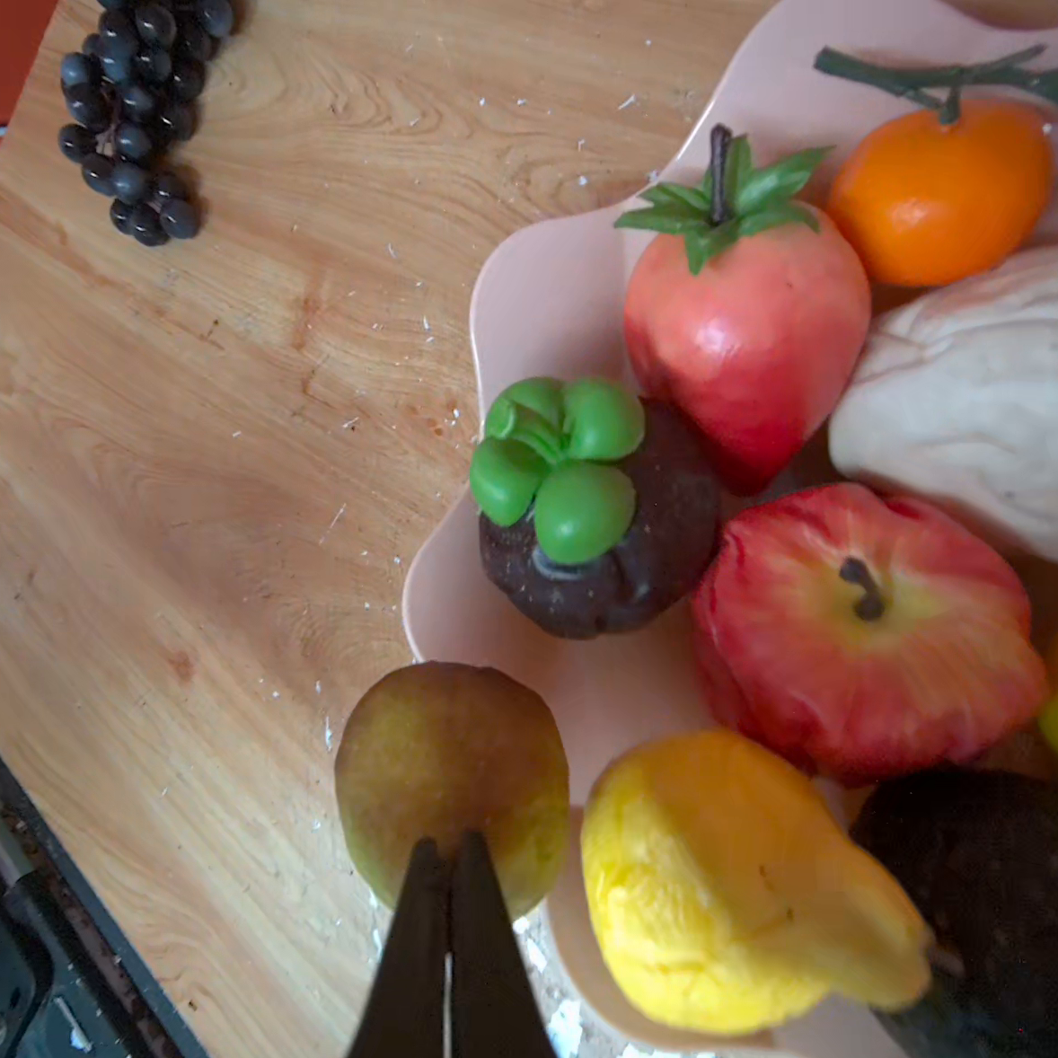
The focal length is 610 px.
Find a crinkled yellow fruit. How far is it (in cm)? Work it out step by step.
Location: (727, 905)
Edge pixels: (588, 904), (873, 858)
Apparent size = sqrt((873 - 588)^2 + (904 - 858)^2) = 289 px
Real size ≈ 5.4 cm
Distance from the camera = focal length * real size / apparent size = 610 * 5.4 / 289 = 11.4 cm
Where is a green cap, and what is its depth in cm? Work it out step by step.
Location: (587, 522)
Edge pixels: (546, 554), (565, 382)
Apparent size = sqrt((565 - 546)^2 + (554 - 382)^2) = 173 px
Real size ≈ 3.8 cm
Distance from the camera = focal length * real size / apparent size = 610 * 3.8 / 173 = 13.4 cm
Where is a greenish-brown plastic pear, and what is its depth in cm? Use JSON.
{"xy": [448, 755], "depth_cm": 11.3}
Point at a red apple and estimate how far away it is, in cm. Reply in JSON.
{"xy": [868, 634], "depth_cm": 12.5}
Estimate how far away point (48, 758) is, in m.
0.33
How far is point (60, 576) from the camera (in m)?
0.34
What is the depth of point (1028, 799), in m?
0.12
